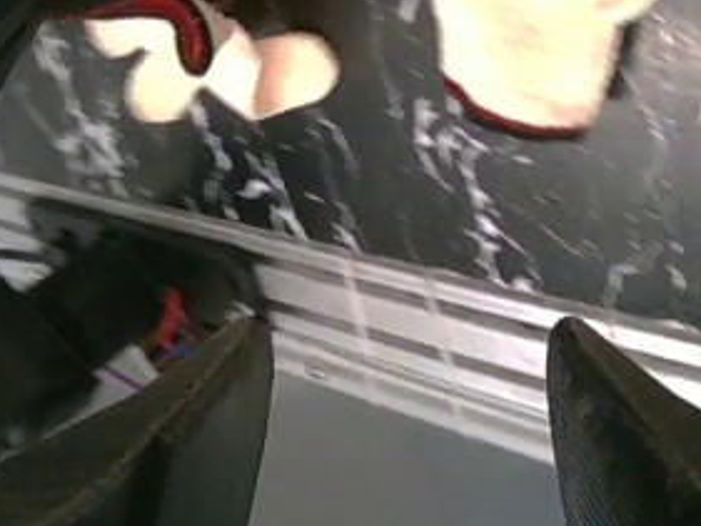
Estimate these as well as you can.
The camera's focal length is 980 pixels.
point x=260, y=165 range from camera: 473 mm
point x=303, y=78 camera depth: 396 mm
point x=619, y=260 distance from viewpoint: 364 mm
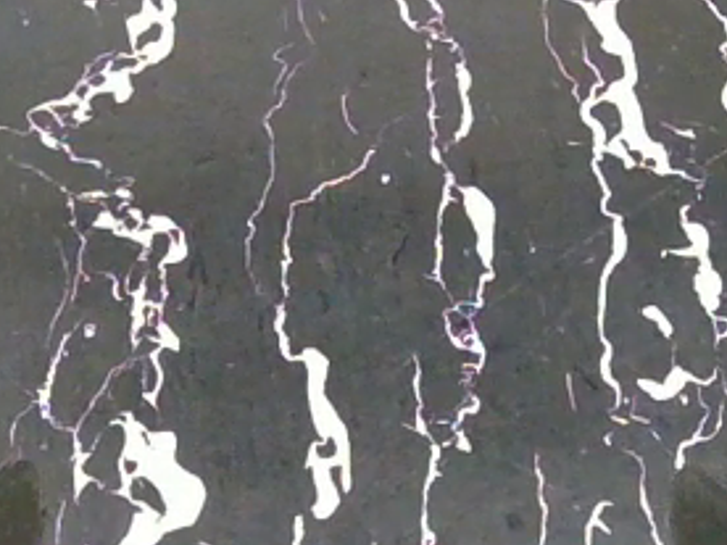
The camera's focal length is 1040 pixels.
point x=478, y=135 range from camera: 341 mm
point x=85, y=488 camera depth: 314 mm
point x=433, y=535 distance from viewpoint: 312 mm
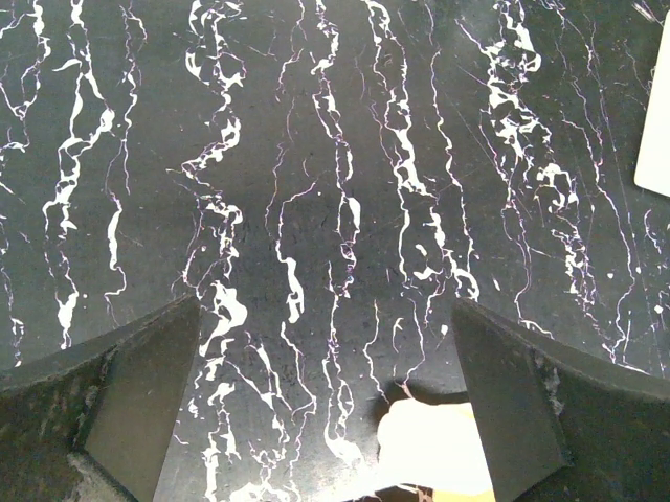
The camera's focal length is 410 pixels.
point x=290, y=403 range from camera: 316 mm
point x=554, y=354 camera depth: 91 mm
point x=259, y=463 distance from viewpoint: 307 mm
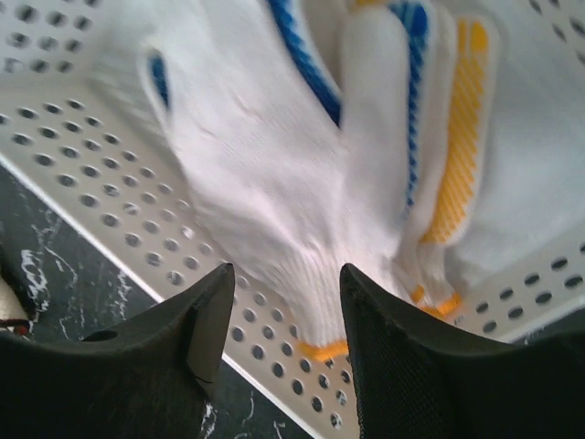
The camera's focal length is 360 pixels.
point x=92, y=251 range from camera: 297 mm
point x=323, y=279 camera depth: 198 mm
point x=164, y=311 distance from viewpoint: 90 mm
